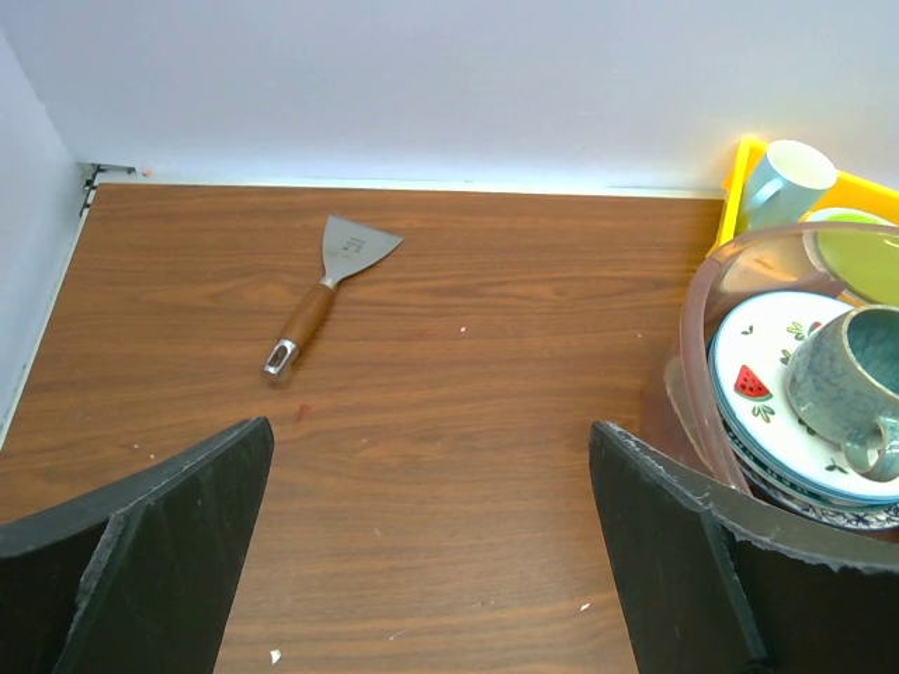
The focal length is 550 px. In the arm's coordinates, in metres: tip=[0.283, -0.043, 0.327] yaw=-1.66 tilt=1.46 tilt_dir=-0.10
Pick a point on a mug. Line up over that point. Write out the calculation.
Mug: at (844, 368)
Where the gripper would land: (394, 618)
Offset right in the image ≈ 0.319 m
Offset up in the image ≈ 0.149 m
Image right, in the arm's axes = (cos(yaw), sin(yaw)) = (cos(-1.66), sin(-1.66)) = (-0.089, -0.996)
Image up, in the arm's axes = (-sin(yaw), cos(yaw)) = (0.996, -0.089)
Move = offset right × image right + offset up × image up = 0.319 × (-0.089, -0.996) + 0.149 × (0.996, -0.089) = (0.120, -0.331) m
New position = tip + move = (0.283, -0.043) + (0.120, -0.331) = (0.403, -0.374) m
Length of the move = √(0.120² + (-0.331)²) = 0.352 m
Lined up before moving (within 0.02 m)? 0.352 ≥ 0.02, so no
